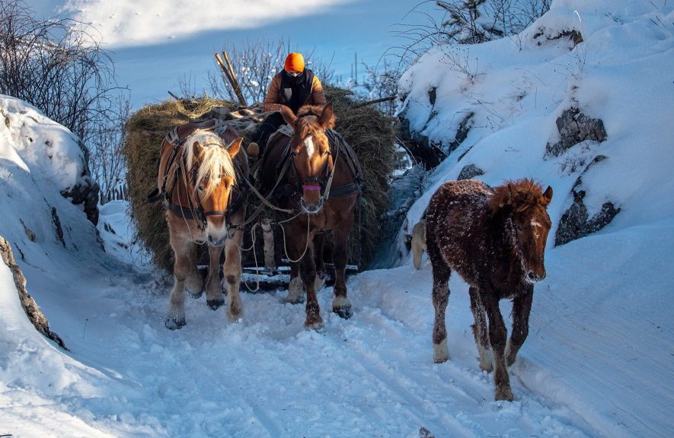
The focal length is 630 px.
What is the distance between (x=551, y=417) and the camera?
415 cm

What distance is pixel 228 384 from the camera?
500 cm

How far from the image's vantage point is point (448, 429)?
418cm

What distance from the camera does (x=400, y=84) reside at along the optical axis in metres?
12.5

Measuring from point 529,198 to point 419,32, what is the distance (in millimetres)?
10744

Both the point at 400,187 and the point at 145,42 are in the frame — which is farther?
the point at 145,42

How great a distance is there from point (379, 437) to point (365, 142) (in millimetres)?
4745

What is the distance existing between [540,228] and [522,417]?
1.27 meters

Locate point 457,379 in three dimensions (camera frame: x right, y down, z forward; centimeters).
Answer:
(95, 127, 499)

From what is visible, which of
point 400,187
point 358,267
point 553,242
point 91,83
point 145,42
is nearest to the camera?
point 553,242

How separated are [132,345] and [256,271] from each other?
6.91 feet

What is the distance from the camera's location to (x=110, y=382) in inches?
177

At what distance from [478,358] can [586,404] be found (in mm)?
1240

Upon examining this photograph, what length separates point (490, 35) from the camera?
1362 centimetres

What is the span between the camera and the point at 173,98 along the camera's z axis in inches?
348

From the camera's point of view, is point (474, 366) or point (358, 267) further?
point (358, 267)

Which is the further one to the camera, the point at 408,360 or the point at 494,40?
the point at 494,40

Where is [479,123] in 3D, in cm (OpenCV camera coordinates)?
(229, -154, 1018)

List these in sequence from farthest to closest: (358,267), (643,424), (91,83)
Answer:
1. (91,83)
2. (358,267)
3. (643,424)

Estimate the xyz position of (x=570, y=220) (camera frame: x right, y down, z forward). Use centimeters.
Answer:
(247, 1, 670)

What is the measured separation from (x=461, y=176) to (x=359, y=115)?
1645 mm

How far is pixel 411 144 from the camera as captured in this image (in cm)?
1095

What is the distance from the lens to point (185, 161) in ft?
20.4
